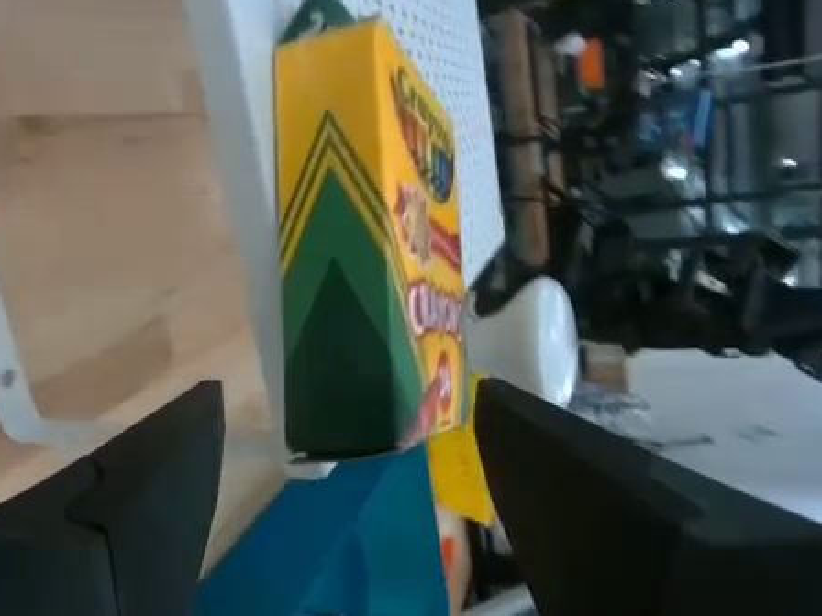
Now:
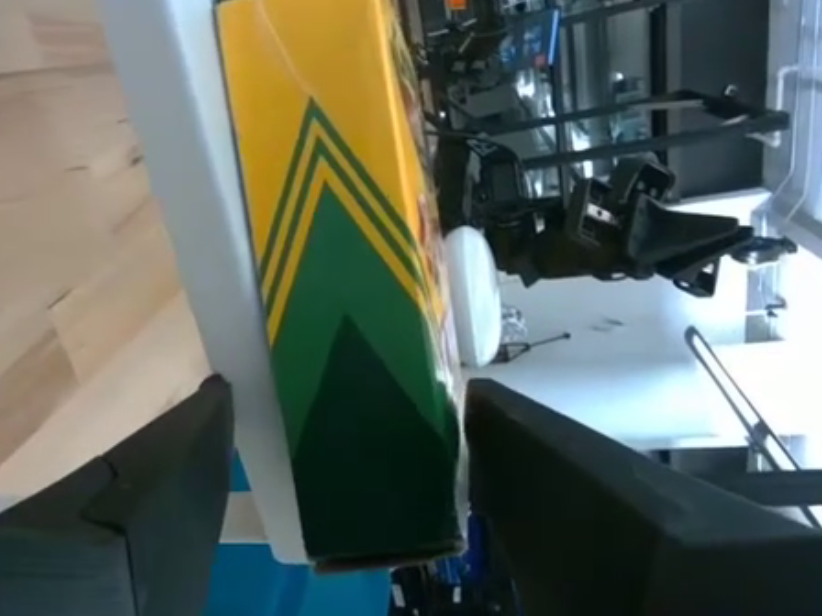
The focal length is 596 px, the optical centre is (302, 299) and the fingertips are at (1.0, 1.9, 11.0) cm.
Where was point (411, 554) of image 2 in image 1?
[367, 452]
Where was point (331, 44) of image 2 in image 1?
[344, 74]
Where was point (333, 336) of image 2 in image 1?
[324, 273]
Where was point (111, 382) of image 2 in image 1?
[201, 374]
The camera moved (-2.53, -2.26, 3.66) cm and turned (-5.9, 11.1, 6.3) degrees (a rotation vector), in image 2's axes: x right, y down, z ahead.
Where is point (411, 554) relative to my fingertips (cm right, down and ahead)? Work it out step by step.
Same point in image 1: (367, 452)
Lens distortion: small
Without the rotation = (367, 452) rotated by (5.9, -11.1, -6.3) degrees = (264, 386)
Disparity in y = 386 - 554 = -168 px
Pixels from centre = 386 - 299 = 87 px
Depth = (focal length * move down - pixels from centre * move ahead) / disparity = (596 * (-2.26) - 87 * 3.66) / (-168) = (-1346.96 - 318.42) / (-168) = -1665.38 / (-168) = 9.9 cm
Right of the camera = (x - centre x) * depth / focal length = (411 - 302) * 9.9 / 596 = 1.8 cm
Down from the camera = (y - centre y) * depth / focal length = (554 - 299) * 9.9 / 596 = 4.2 cm
Offset = (right, down, depth) - fingertips = (1.8, 4.2, 9.9) - (1.0, 1.9, 11.0) = (0.8, 2.3, -1.1) cm
Between the fingers? no
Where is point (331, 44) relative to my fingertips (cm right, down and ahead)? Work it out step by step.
Same point in image 1: (344, 74)
Lens distortion: small
Without the rotation = (344, 74) rotated by (5.9, -11.1, -6.3) degrees = (197, 1)
Disparity in x = 197 - 331 = -134 px
Pixels from centre = 197 - 302 = -105 px
Depth = (focal length * move right - pixels from centre * move ahead) / disparity = (596 * (-2.53) - (-105) * 3.66) / (-134) = (-1507.88 - (-384.3)) / (-134) = -1123.58 / (-134) = 8.4 cm
Right of the camera = (x - centre x) * depth / focal length = (331 - 302) * 8.4 / 596 = 0.4 cm
Down from the camera = (y - centre y) * depth / focal length = (44 - 299) * 8.4 / 596 = -3.6 cm
Offset = (right, down, depth) - fingertips = (0.4, -3.6, 8.4) - (1.0, 1.9, 11.0) = (-0.6, -5.5, -2.6) cm
Between the fingers? no
